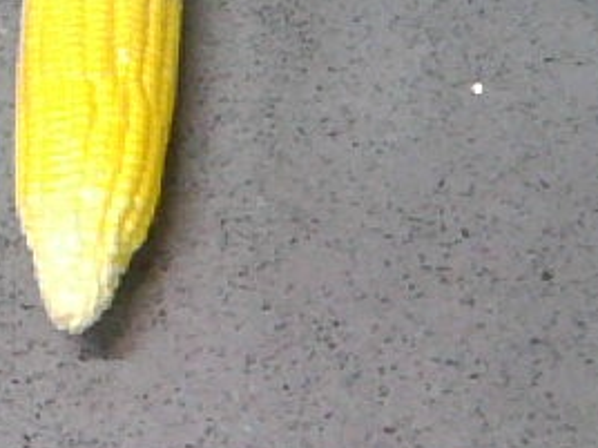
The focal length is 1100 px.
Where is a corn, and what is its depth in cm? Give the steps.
Pixel: (97, 83)
Edge pixels: (16, 96), (175, 106)
Apparent size = √((175 - 16)² + (106 - 96)²) = 159 px
Real size ≈ 4.7 cm
Distance from the camera = focal length × real size / apparent size = 1100 × 4.7 / 159 = 32.5 cm
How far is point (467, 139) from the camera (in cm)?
35.6
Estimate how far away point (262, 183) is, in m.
0.347
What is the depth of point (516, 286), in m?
0.322
